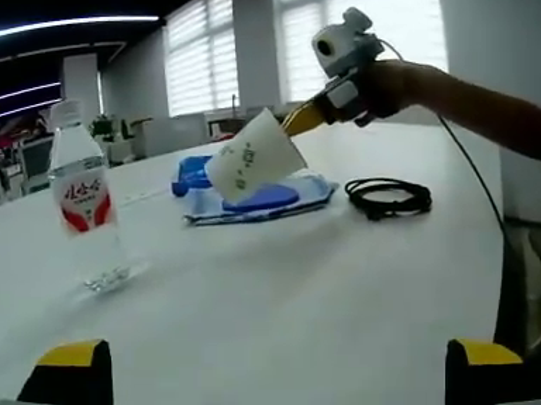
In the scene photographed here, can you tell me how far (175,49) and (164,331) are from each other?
4791 millimetres

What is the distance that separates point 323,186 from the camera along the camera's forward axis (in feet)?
1.43

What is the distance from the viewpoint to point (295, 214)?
1.296 ft

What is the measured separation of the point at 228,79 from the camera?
345.6 cm

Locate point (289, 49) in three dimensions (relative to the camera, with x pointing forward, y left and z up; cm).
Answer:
(280.0, -18.1, 158.3)

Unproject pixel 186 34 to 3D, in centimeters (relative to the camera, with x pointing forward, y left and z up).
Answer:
(379.3, 126.7, 248.5)

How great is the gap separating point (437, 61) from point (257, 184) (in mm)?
2323

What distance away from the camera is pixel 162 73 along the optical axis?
14.276ft

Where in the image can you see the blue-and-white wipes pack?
(264, 197)

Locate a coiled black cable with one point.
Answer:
[388,197]

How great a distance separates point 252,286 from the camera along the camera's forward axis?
245 mm

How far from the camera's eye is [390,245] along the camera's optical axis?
28.6cm

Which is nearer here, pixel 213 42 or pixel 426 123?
pixel 426 123

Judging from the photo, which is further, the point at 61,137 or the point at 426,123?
the point at 426,123

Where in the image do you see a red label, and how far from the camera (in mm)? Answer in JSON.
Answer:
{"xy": [86, 208], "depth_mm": 215}

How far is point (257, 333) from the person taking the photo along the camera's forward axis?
18.8cm

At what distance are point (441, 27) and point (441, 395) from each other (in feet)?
8.21

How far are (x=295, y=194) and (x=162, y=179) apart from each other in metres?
0.42

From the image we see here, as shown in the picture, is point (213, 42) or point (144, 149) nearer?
point (144, 149)

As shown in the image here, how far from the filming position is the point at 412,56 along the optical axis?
1998 mm
